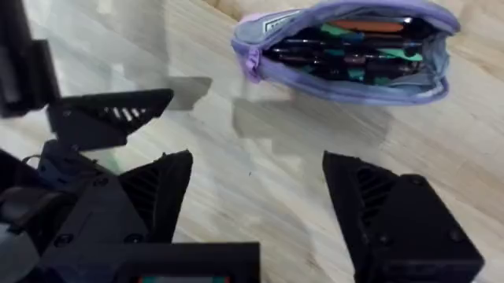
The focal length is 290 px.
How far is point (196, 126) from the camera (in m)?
0.40
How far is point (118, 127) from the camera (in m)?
0.25
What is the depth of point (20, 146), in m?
0.46
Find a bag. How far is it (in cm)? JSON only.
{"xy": [358, 88], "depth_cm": 26.8}
